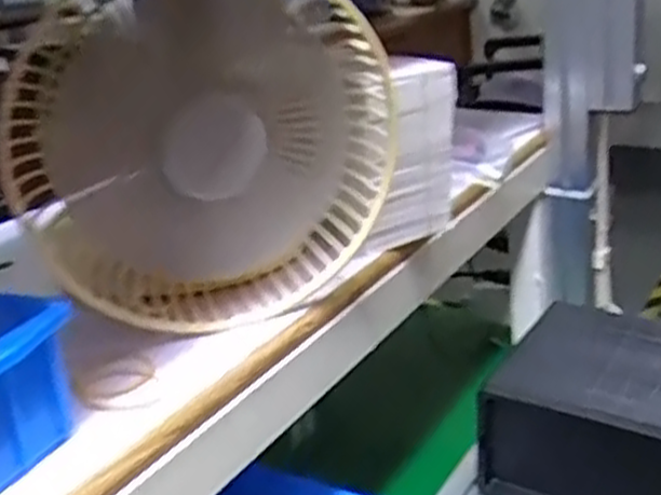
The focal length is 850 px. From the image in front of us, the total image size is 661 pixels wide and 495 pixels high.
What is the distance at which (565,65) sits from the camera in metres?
0.739

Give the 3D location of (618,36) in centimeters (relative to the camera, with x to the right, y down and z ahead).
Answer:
(24.6, -18.1, 71.2)

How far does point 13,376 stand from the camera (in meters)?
0.347

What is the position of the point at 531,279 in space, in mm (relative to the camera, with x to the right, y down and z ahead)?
(198, 32, 829)

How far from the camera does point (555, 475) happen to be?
0.628 m

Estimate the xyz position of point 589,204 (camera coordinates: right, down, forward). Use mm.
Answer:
(243, -41, 786)

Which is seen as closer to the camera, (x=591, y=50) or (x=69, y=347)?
(x=69, y=347)

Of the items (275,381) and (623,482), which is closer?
(275,381)

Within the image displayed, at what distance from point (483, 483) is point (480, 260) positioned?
0.907 feet

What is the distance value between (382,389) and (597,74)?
2.113ft

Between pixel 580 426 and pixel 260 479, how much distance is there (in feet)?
0.757

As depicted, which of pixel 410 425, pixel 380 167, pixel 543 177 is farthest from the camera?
pixel 410 425

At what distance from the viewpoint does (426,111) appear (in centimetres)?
52.7

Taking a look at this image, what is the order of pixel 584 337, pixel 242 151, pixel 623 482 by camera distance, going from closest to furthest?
pixel 242 151
pixel 623 482
pixel 584 337

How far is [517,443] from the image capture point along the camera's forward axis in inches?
25.09

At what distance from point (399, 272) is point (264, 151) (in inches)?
5.80

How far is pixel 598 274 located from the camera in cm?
83.7

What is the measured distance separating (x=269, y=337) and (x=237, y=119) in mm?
119

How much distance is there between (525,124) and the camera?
0.812 m

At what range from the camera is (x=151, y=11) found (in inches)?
17.98

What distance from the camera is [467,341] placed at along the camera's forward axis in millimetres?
913

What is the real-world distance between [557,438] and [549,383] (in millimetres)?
40

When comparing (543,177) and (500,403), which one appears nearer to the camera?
(500,403)
